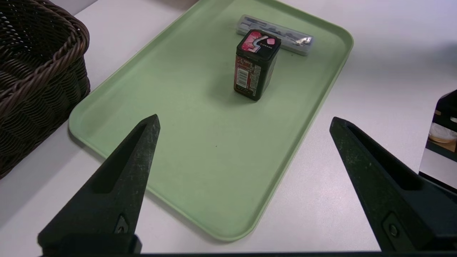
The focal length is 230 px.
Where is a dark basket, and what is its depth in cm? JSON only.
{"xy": [45, 86], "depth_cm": 23.0}
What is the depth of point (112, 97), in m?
0.320
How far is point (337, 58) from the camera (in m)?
0.364
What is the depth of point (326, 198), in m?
0.263
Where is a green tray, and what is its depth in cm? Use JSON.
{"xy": [230, 137], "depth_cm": 29.5}
